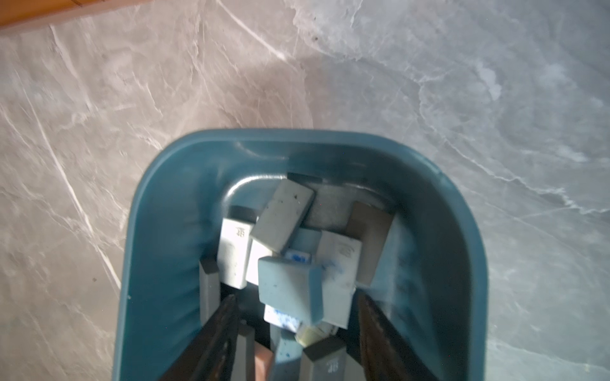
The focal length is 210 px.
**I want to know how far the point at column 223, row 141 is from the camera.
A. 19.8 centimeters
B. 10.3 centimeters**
B

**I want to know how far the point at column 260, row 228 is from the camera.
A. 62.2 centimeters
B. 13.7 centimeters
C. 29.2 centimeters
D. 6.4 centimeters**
B

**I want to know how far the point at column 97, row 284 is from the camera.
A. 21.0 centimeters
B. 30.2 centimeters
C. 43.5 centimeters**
A

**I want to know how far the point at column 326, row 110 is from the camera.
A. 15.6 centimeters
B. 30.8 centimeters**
A

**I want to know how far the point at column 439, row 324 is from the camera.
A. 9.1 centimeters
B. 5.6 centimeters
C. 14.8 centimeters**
A

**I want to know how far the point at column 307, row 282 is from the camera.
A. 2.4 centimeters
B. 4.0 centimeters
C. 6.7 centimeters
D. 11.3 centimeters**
D

